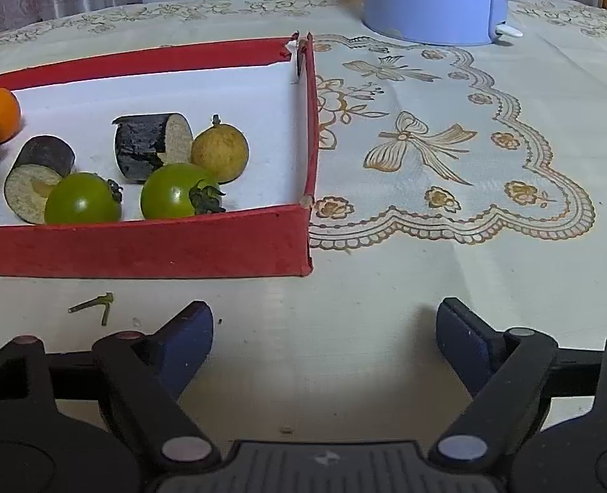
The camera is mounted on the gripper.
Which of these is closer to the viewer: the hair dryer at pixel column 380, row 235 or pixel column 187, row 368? can't see any hair dryer
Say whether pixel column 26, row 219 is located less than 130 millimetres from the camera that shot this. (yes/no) no
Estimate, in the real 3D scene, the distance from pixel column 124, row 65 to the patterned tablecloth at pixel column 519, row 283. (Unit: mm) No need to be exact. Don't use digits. two hundred ninety-one millimetres
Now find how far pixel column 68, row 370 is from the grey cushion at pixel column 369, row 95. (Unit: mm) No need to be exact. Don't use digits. grey cushion not found
